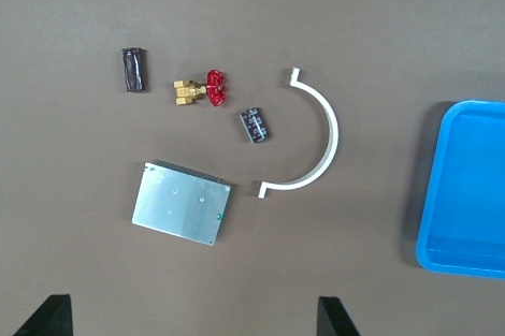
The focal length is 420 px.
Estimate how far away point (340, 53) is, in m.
0.60
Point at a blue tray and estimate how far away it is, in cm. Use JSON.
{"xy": [490, 224], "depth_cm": 64.5}
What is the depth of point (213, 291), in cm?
69.0
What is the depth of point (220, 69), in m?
0.62
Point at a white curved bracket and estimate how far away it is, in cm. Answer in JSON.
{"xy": [332, 142], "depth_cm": 61.0}
